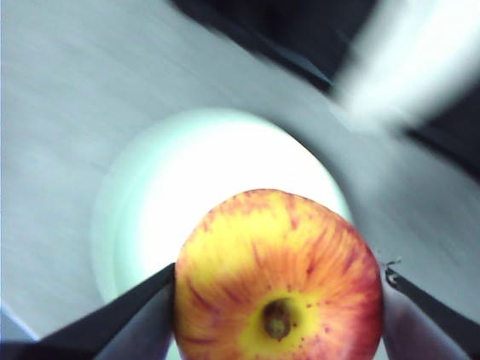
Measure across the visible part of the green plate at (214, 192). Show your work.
Actual size: about 20.6 cm
Edges: (90, 225), (311, 153)
Apparent size = sqrt((311 - 90)^2 + (225 - 153)^2) = 232 px
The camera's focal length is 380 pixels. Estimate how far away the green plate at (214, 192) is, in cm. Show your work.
Depth = focal length * actual size / apparent size = 380 * 20.6 / 232 = 33.7 cm
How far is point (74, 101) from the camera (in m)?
0.368
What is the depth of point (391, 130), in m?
0.314
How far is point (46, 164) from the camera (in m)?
0.362
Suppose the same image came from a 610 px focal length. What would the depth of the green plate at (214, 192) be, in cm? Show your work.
Depth = focal length * actual size / apparent size = 610 * 20.6 / 232 = 54.2 cm
